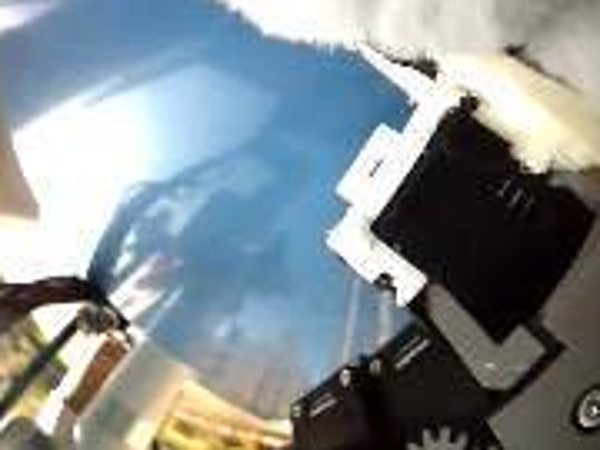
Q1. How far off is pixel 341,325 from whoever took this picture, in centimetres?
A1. 14.3 centimetres.

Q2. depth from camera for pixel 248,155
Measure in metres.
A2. 0.095 metres.

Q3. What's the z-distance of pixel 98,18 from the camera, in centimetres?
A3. 6.9 centimetres.

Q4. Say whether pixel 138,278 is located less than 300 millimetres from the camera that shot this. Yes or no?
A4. Yes.

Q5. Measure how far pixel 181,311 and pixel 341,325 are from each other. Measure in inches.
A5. 4.8 inches.

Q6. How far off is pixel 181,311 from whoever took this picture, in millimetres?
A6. 186 millimetres.

